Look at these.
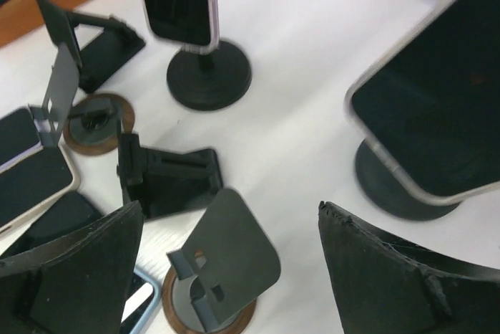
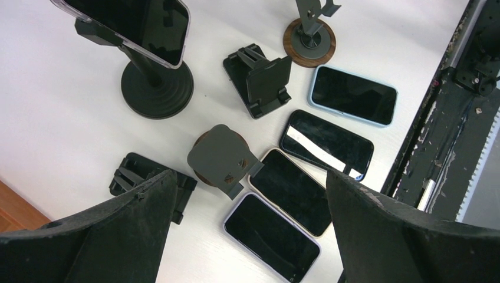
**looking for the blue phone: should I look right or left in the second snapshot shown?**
right

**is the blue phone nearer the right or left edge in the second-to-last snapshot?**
left

